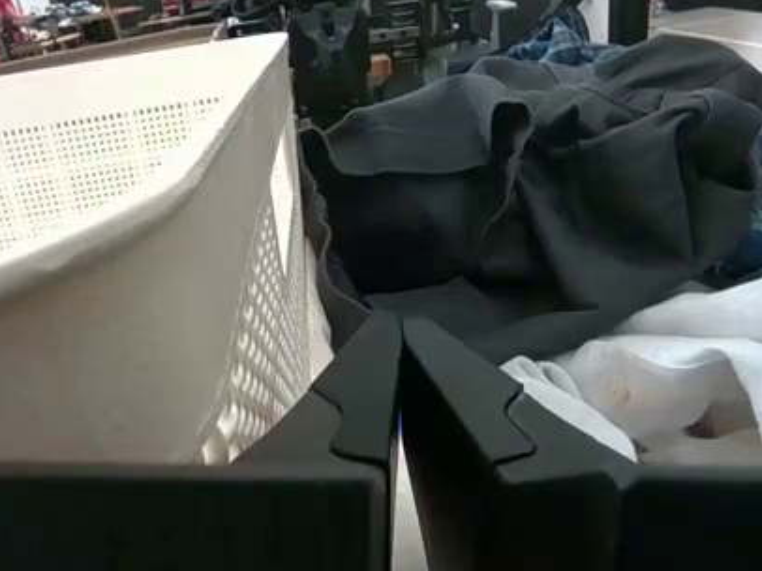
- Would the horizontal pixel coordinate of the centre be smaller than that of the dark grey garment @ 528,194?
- yes
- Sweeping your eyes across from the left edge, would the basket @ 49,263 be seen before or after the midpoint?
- before
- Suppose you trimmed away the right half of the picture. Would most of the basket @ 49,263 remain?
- yes
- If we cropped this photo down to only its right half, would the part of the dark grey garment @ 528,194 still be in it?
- yes
